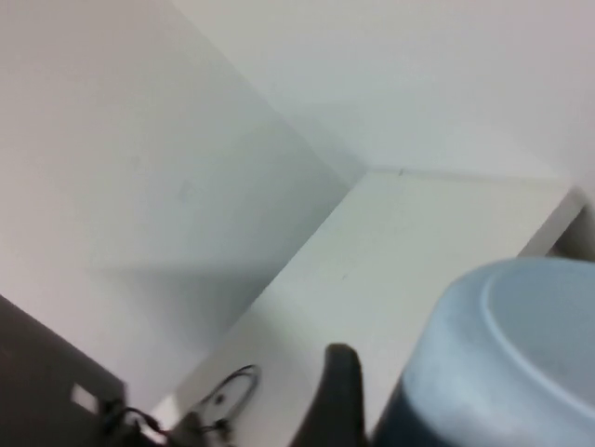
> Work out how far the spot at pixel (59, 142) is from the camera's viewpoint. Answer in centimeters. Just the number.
107.1
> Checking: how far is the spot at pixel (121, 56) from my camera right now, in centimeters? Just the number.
108.0
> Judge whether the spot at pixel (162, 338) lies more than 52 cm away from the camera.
yes
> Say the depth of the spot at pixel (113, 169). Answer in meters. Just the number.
1.113
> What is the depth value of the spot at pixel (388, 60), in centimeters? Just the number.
68.7
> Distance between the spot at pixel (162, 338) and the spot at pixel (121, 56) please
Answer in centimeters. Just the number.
58.6
